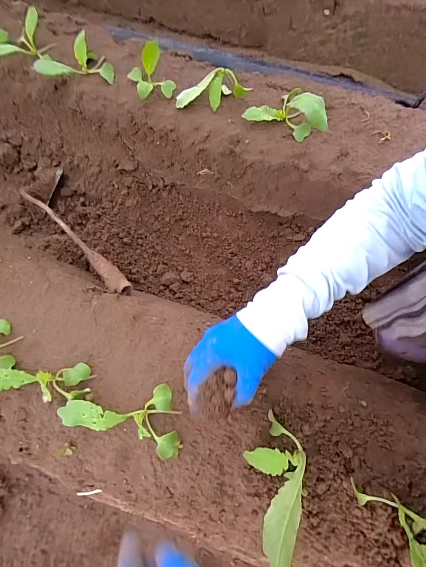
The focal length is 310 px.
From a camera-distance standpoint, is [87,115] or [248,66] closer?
[87,115]

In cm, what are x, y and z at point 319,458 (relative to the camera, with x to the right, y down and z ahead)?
(12.5, 20.7, 36.5)

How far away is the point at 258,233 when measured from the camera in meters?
0.60

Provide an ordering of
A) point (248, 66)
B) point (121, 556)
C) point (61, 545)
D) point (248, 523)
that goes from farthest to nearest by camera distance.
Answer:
1. point (248, 66)
2. point (61, 545)
3. point (248, 523)
4. point (121, 556)

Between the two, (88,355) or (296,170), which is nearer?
(88,355)

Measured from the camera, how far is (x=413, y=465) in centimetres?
37.2

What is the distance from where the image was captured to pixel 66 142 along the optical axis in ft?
1.98

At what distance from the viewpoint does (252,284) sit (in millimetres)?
584

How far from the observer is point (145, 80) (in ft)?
1.82

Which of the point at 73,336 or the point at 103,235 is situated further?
the point at 103,235

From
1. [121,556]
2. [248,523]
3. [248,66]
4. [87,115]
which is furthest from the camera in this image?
[248,66]

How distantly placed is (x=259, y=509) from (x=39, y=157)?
706mm

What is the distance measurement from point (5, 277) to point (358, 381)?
53.0cm

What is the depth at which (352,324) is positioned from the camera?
0.55m

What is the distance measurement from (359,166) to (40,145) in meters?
0.60

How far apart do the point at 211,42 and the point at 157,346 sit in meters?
0.80

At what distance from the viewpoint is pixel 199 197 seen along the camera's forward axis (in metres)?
0.60

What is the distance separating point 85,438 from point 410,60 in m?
0.99

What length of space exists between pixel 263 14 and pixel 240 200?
0.50 metres

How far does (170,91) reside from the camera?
0.53 m

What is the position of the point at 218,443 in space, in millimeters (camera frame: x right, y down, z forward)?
(6, 198, 381)

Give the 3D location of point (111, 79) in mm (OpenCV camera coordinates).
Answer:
(-180, -361, 547)

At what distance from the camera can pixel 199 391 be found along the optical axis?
0.32m
